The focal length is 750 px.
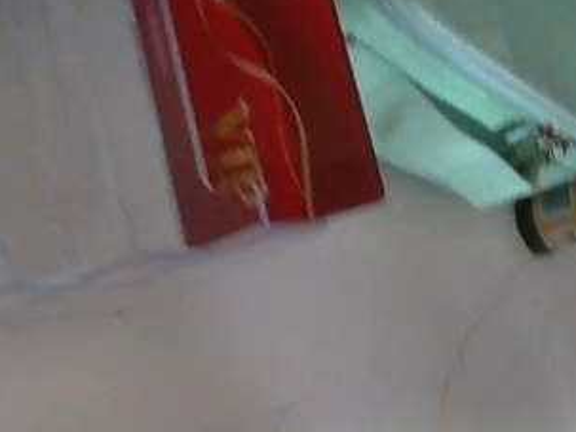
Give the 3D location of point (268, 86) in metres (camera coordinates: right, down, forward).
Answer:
(-0.005, -0.035, 0.211)

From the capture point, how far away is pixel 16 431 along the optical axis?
0.733 feet

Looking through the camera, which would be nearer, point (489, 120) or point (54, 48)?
point (54, 48)

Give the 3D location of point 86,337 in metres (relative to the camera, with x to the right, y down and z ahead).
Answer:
(-0.069, 0.042, 0.252)

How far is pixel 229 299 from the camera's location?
0.301 m

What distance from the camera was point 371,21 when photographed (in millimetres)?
304

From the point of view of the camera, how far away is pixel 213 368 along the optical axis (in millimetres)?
285

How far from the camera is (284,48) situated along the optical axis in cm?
21.3

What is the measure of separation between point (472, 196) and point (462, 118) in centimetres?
6.2

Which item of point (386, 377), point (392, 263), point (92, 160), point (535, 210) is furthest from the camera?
point (535, 210)

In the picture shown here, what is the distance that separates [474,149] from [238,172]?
0.192 metres

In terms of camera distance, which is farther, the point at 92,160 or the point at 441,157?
the point at 441,157

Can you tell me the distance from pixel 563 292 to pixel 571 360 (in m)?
0.048

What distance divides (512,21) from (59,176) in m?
0.229

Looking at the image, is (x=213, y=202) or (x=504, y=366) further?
(x=504, y=366)

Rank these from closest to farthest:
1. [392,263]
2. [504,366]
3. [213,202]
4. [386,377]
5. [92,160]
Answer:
1. [213,202]
2. [92,160]
3. [386,377]
4. [392,263]
5. [504,366]

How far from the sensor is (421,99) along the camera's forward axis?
13.38 inches

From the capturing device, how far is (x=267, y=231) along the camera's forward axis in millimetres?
203

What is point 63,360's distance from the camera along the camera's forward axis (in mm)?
242

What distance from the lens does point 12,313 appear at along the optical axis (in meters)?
0.236

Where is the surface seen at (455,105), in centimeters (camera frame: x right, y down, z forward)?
(7.6, -4.9, 34.8)

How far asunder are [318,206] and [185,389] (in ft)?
0.353

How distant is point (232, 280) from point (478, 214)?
0.697 feet
